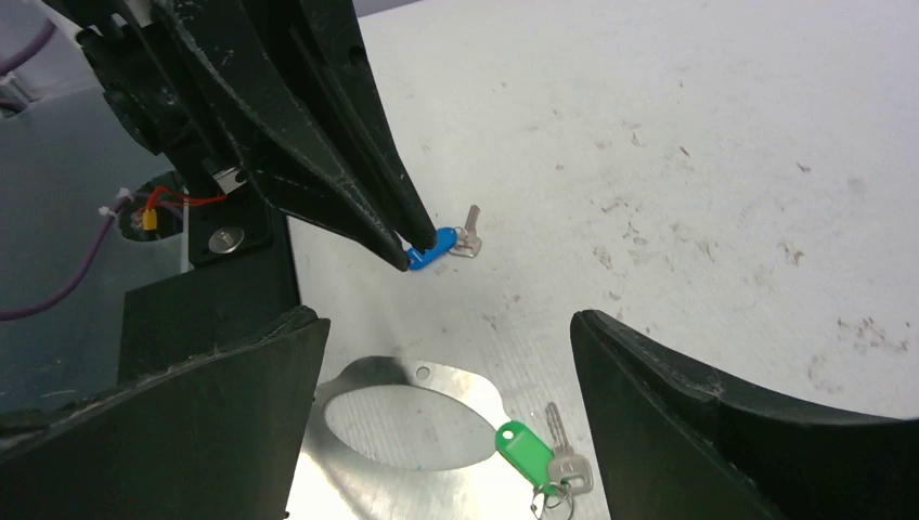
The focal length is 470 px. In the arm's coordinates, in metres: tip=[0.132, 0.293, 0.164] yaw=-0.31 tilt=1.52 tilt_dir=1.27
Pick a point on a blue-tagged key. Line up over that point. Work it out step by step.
Blue-tagged key: at (448, 237)
Going straight down, the gripper lands at: (481, 456)
Error right in the image ≈ -0.021 m
Error up in the image ≈ 0.166 m
Image right, in the arm's axes = (cos(yaw), sin(yaw)) = (cos(-0.31), sin(-0.31)) = (0.952, -0.305)
Image up, in the arm's axes = (-sin(yaw), cos(yaw)) = (0.305, 0.952)
Move = error right · image right + error up · image up = -0.021 · (0.952, -0.305) + 0.166 · (0.305, 0.952) = (0.031, 0.164) m
Target = tip + move = (0.132, 0.293) + (0.031, 0.164) = (0.163, 0.457) m
Length of the move = √(0.031² + 0.164²) = 0.167 m
Already lined up (within 0.02 m)? 0.167 ≥ 0.02, so no
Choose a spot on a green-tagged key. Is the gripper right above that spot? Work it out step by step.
Green-tagged key: at (521, 446)
Going straight down, the gripper lands at: (481, 456)
Error right in the image ≈ 0.024 m
Error up in the image ≈ 0.004 m
Image right, in the arm's axes = (cos(yaw), sin(yaw)) = (cos(-0.31), sin(-0.31)) = (0.952, -0.305)
Image up, in the arm's axes = (-sin(yaw), cos(yaw)) = (0.305, 0.952)
Move = error right · image right + error up · image up = 0.024 · (0.952, -0.305) + 0.004 · (0.305, 0.952) = (0.024, -0.004) m
Target = tip + move = (0.132, 0.293) + (0.024, -0.004) = (0.156, 0.289) m
Length of the move = √(0.024² + (-0.004)²) = 0.024 m
Lined up (within 0.02 m)? 0.024 ≥ 0.02, so no
